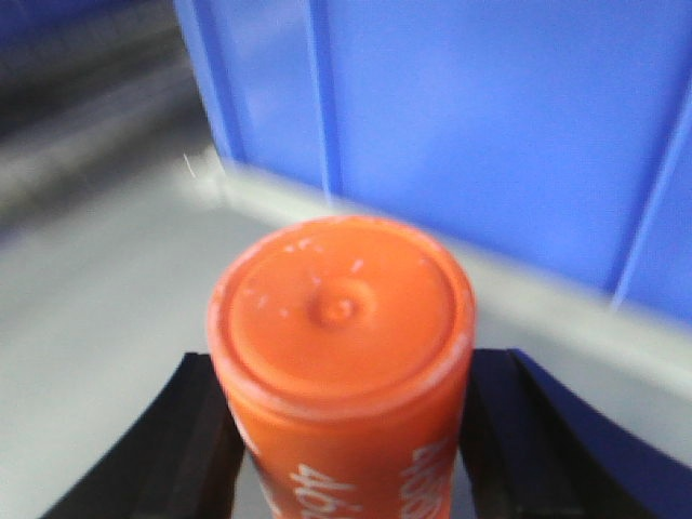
A string stretched from the capacitor located at (x=341, y=325) to the grey shelf floor located at (x=98, y=325) would measure 207mm.
From the look of it, the grey shelf floor located at (x=98, y=325) is 251mm from the camera.
Along the camera's viewing axis, the capacitor located at (x=341, y=325) is 81mm out.
Of point (x=209, y=431) and point (x=689, y=355), the more remote from the camera is point (x=689, y=355).
The Euclidean distance from point (x=466, y=491) to point (x=689, y=355) measures 95mm.
The 3D distance between point (x=574, y=148) and point (x=210, y=360) comes to 139mm.
